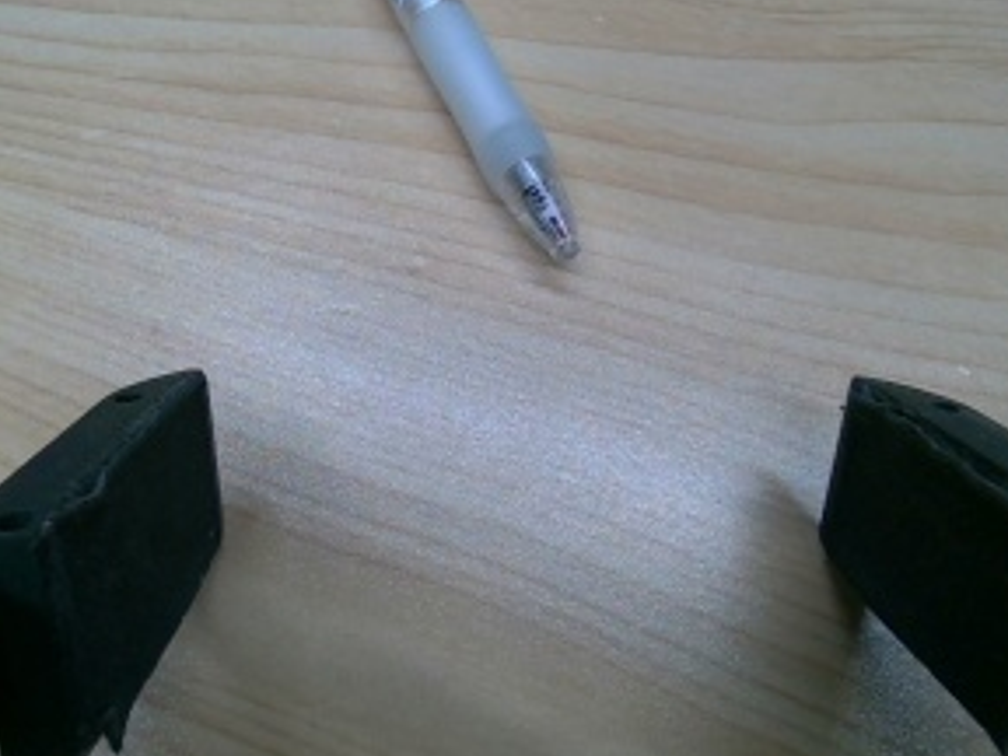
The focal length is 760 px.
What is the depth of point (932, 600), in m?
0.073
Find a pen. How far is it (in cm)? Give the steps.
Pixel: (505, 145)
Opposite edges: (459, 123), (517, 91)
Size in the image = √((517 − 459)² + (123 − 91)²) = 66 px
Physical size ≈ 1.1 cm
Distance from the camera = focal length × physical size / size in the image = 760 × 1.1 / 66 = 12.7 cm
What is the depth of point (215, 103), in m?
0.137
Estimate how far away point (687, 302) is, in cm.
11.8
